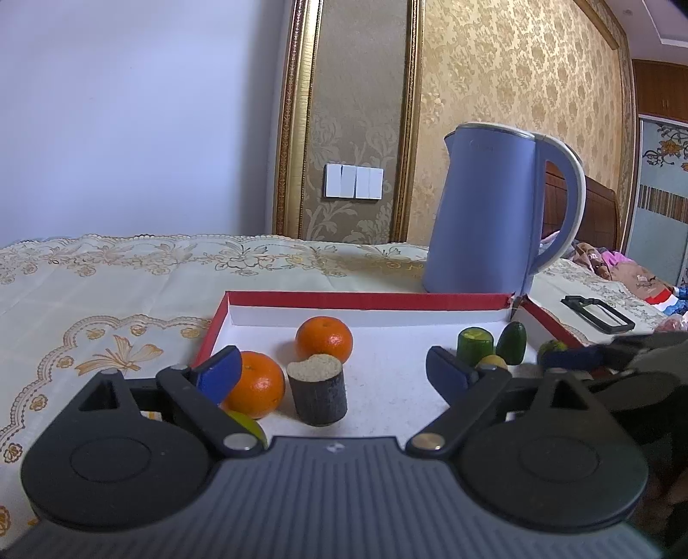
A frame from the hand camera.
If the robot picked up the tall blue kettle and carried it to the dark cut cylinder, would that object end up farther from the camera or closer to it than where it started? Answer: closer
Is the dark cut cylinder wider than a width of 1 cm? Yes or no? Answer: yes
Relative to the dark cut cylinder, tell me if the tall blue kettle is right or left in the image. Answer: right
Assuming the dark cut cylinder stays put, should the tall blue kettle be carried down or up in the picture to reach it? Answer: down
